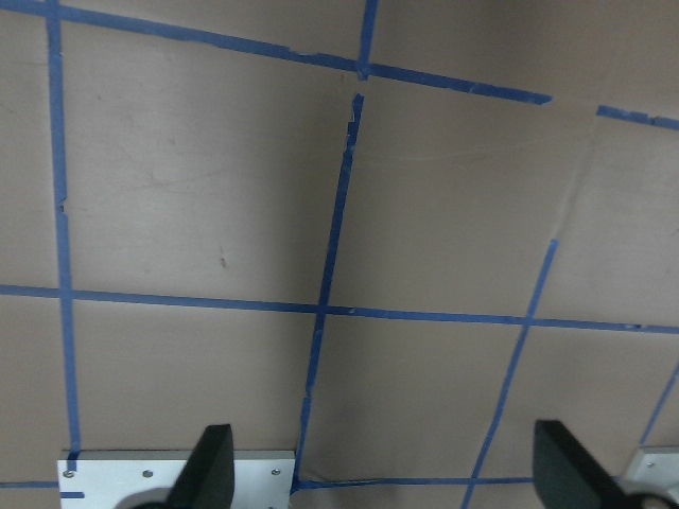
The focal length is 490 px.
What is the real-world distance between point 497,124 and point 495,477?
1.564 ft

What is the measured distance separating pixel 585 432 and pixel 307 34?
608mm

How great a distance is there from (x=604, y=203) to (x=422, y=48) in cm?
26.1

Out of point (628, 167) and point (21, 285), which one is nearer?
point (21, 285)

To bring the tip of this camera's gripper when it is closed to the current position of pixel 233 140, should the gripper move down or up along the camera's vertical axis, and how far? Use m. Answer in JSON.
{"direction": "up", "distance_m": 0.158}

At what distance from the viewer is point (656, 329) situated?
0.609m

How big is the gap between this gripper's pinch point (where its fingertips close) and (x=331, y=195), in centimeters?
32.4

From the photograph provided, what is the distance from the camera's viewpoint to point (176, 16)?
379 mm

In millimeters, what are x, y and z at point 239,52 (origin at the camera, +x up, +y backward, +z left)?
(165, -397, 83)

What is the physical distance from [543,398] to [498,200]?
0.284 m

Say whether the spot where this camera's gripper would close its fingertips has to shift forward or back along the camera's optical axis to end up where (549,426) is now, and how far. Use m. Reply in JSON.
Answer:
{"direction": "back", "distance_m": 0.023}

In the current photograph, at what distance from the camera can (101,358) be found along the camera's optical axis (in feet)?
1.602

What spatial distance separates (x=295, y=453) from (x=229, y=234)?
11.32 inches

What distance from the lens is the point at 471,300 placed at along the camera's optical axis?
0.541 meters

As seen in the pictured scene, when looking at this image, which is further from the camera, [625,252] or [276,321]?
[625,252]

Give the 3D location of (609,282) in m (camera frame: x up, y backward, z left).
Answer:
(-0.030, -0.566, -0.308)

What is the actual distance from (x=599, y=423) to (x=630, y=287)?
20.7 cm

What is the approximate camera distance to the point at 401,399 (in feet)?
1.905

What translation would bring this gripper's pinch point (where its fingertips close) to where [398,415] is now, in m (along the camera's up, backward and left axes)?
(-0.133, -0.430, -0.055)

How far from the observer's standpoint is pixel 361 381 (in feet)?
1.833

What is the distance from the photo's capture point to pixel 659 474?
28.12 inches

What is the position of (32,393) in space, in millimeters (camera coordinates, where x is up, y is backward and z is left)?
(-138, -491, 310)

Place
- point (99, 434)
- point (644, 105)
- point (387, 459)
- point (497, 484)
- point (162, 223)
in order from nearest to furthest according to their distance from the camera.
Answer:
point (162, 223)
point (644, 105)
point (99, 434)
point (387, 459)
point (497, 484)

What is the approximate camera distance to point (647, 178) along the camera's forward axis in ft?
1.701

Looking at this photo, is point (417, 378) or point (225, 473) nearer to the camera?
point (225, 473)

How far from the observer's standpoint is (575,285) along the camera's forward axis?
0.559 meters

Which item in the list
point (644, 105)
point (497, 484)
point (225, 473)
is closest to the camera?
point (225, 473)
